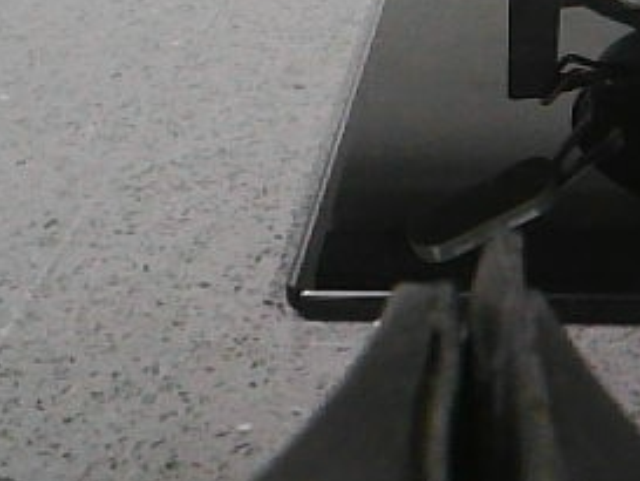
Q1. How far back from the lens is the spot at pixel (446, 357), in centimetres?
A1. 10.7 cm.

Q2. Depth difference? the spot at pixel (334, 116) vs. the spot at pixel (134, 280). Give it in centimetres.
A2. 6.4 cm.

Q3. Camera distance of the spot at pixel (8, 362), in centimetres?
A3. 25.5 cm.

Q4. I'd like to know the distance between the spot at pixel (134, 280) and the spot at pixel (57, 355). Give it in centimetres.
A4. 2.8 cm.

